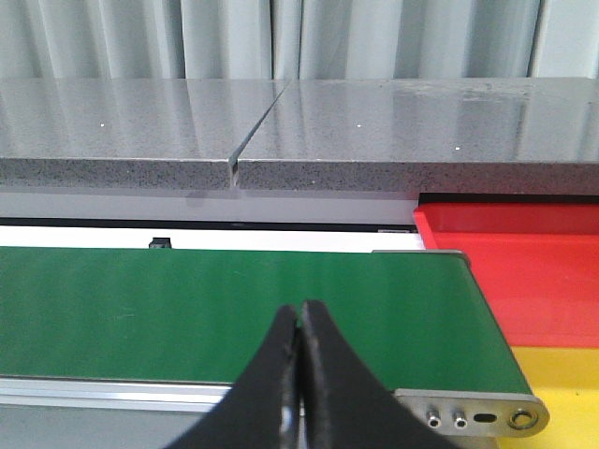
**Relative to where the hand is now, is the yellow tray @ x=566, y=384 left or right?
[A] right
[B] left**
[A] right

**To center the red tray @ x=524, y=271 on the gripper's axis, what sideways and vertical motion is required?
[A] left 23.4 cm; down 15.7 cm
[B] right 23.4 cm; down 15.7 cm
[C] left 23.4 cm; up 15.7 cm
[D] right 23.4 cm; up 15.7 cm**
[B] right 23.4 cm; down 15.7 cm

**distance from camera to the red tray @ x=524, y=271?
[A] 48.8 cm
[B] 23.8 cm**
[A] 48.8 cm

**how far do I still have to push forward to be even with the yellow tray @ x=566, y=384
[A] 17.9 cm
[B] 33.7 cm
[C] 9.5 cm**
[A] 17.9 cm

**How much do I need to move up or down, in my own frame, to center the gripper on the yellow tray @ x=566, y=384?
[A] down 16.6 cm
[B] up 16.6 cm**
[A] down 16.6 cm

